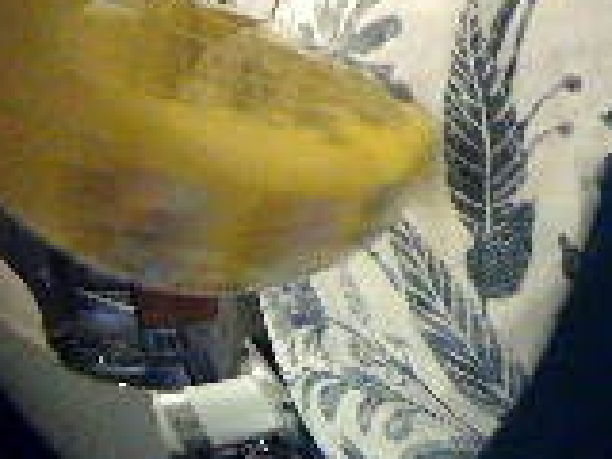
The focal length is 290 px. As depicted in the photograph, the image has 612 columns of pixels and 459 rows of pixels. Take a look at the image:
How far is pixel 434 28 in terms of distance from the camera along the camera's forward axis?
84 mm

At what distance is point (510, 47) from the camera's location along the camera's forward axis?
0.062 meters

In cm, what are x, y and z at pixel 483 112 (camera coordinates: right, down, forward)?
(5.7, -3.5, 7.7)

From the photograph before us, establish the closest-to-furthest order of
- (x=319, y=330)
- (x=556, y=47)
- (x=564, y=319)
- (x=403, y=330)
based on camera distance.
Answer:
1. (x=556, y=47)
2. (x=564, y=319)
3. (x=403, y=330)
4. (x=319, y=330)

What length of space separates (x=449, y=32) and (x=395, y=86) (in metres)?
0.033

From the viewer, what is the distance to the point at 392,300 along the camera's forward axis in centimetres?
13.2

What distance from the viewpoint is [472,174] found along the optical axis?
0.284ft

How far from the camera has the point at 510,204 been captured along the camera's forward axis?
0.256 feet

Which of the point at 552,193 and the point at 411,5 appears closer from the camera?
the point at 552,193

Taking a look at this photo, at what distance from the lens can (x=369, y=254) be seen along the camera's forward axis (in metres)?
0.138

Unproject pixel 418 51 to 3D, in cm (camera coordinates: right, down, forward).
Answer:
(4.2, -6.8, 9.3)

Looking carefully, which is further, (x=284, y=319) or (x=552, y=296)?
(x=284, y=319)

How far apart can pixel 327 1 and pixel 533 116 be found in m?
0.143

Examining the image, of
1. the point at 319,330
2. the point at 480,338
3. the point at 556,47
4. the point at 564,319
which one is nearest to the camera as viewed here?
the point at 556,47

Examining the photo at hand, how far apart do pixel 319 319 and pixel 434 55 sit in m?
0.158

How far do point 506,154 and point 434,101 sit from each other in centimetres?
3.6

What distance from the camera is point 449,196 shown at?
0.097 meters

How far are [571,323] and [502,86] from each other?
0.267 feet

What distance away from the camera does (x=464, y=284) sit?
0.100 m

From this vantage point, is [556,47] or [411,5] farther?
[411,5]

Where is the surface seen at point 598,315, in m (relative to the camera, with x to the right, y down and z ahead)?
(0.076, 0.037, 0.061)

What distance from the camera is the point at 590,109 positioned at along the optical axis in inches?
1.90

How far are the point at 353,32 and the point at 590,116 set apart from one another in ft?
0.391
